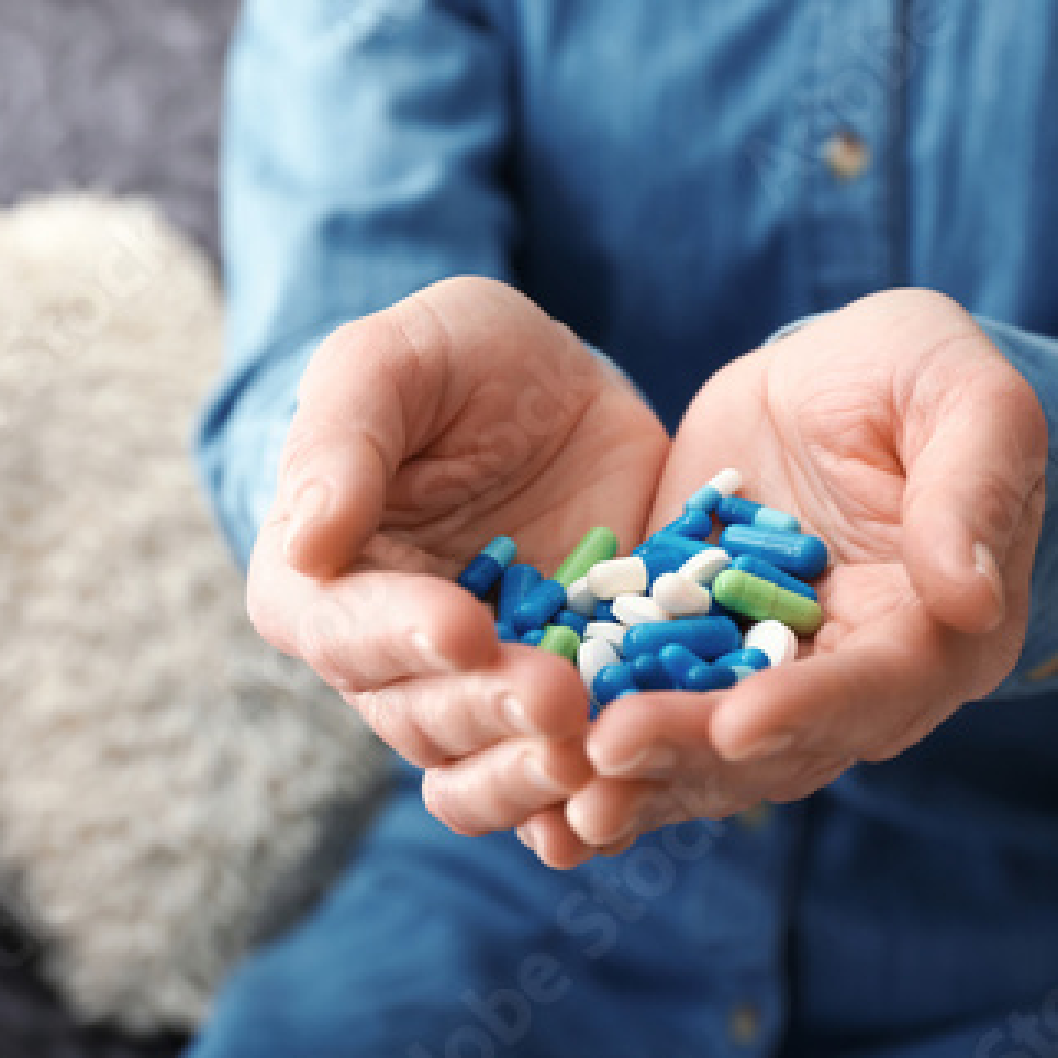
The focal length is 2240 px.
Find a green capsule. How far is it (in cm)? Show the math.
Position in the image: (766, 601)
Edge pixels: (716, 581), (822, 621)
Apparent span = sqrt((822 - 716)^2 + (621 - 581)^2) = 113 px
True span ≈ 2.2 cm
Depth = focal length * true span / apparent span = 2240 * 2.2 / 113 = 43.6 cm
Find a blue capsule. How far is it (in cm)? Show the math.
Position in the image: (683, 634)
Edge pixels: (624, 637), (739, 634)
Apparent span = sqrt((739 - 624)^2 + (637 - 634)^2) = 115 px
True span ≈ 2.3 cm
Depth = focal length * true span / apparent span = 2240 * 2.3 / 115 = 44.8 cm
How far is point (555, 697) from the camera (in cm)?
38.0
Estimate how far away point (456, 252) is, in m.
0.580
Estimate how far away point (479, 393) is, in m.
0.453
